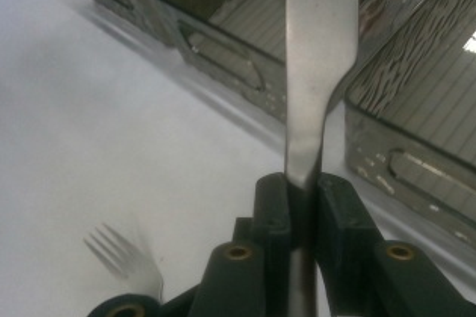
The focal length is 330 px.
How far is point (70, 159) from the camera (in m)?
0.285
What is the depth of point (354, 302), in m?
0.075
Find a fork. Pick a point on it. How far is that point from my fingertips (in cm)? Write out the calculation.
Where the fingertips would meet: at (297, 196), depth ≈ 11.2 cm
Fork: at (130, 264), depth ≈ 23.5 cm
Forward = object depth - fingertip depth = 23.5 - 11.2 = 12.3 cm
Right of the fingertips ≈ -11.0 cm
Down from the fingertips ≈ 5.7 cm
Total distance = √(forward² + right² + down²) = √(12.3² + (-11.0)² + 5.7²) = 17.5 cm
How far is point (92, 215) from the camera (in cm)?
25.8
